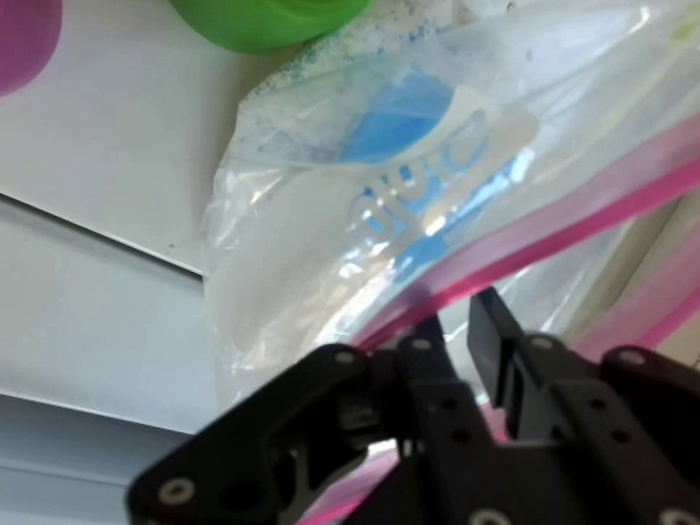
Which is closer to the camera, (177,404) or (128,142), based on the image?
(128,142)

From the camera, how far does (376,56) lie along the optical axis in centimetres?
23.6

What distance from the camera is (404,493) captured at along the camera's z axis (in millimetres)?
84

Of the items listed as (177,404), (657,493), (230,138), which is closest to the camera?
(657,493)

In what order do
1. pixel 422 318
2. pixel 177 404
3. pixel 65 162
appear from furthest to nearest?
pixel 177 404 → pixel 65 162 → pixel 422 318

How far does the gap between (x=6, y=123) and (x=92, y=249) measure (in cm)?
6.1

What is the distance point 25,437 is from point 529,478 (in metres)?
0.319

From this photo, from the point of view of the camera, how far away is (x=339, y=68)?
0.766 feet

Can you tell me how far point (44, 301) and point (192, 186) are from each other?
0.276 ft

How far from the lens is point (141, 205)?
0.247m

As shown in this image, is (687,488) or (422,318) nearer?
(687,488)

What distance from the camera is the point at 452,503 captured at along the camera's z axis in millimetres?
71

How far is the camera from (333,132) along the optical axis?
234 millimetres

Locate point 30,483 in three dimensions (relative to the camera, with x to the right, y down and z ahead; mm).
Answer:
(-175, 121, 294)

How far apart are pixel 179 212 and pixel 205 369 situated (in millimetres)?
90

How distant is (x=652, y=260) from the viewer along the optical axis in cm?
40.8

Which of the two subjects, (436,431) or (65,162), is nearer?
(436,431)

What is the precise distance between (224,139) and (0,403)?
0.658 ft

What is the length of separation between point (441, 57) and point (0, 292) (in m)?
0.224

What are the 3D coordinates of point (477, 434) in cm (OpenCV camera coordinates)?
(2.1, 2.9, 8.9)

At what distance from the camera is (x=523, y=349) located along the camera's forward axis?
12.7cm

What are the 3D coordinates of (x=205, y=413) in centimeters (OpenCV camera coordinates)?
(-8.0, 8.4, 29.9)

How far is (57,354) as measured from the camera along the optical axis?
25.3cm
